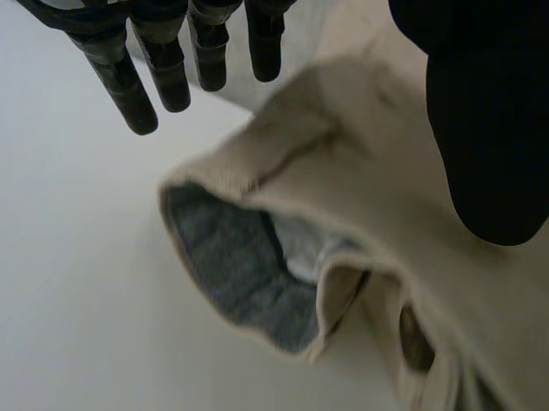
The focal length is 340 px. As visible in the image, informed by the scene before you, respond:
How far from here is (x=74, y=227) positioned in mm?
345

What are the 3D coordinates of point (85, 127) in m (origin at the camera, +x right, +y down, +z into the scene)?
(-0.219, -0.091, 0.394)

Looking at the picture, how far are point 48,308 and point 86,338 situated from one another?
44mm

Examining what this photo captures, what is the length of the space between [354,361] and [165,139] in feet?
1.10

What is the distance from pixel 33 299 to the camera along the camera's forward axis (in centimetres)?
30.6

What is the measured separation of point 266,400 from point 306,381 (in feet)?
0.14

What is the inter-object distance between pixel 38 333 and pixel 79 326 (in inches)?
1.24

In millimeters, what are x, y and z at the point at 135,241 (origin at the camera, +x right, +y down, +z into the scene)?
(-146, 38, 357)

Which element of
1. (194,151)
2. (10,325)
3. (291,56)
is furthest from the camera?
(291,56)

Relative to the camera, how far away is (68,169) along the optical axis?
369mm

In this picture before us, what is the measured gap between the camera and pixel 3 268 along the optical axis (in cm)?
31.0

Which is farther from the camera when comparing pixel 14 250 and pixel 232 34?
pixel 232 34

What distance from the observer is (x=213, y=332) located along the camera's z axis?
0.34 meters

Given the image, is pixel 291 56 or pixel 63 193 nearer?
pixel 63 193

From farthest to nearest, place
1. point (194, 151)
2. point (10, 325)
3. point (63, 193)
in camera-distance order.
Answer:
1. point (194, 151)
2. point (63, 193)
3. point (10, 325)

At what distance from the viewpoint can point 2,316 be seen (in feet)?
0.96

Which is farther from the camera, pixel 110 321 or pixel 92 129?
pixel 92 129

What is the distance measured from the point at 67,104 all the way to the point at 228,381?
14.05 inches

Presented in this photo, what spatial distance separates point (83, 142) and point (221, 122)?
0.18m

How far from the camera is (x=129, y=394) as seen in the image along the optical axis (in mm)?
293

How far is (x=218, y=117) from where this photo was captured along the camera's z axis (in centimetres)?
49.8

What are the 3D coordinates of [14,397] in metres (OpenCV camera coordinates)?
(-0.207, 0.153, 0.269)

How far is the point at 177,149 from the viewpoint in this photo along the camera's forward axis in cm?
42.3
